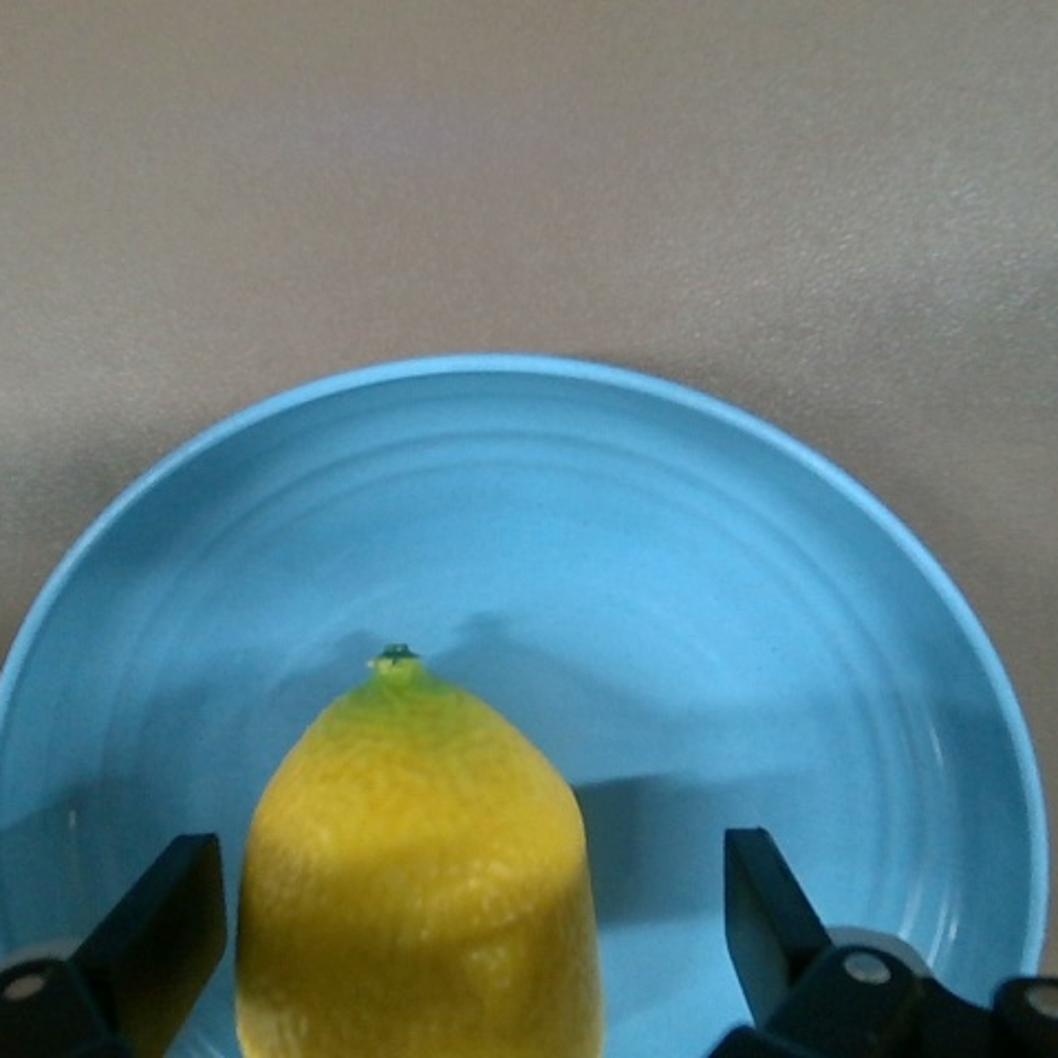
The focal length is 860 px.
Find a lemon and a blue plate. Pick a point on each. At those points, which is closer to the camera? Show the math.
Lemon: pixel (417, 915), depth: about 12.1 cm
Blue plate: pixel (726, 640), depth: about 16.3 cm
Comparison: 12.1 < 16.3
Closer: lemon
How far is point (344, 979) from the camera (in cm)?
12.0
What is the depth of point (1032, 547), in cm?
16.7
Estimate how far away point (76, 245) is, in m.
0.169
